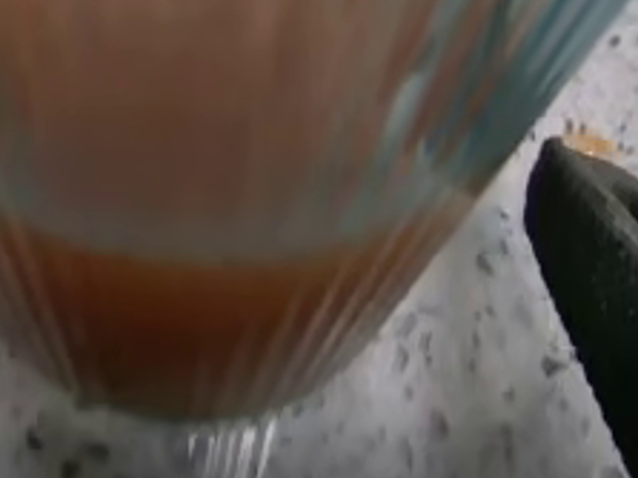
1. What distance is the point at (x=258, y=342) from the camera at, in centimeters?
10.5
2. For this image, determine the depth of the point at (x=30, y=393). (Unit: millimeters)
132
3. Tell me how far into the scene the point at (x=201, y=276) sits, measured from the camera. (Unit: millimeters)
86
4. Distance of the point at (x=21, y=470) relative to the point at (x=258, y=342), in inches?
1.8
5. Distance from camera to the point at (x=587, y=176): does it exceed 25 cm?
no
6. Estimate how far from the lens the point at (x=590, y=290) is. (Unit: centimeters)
11.7
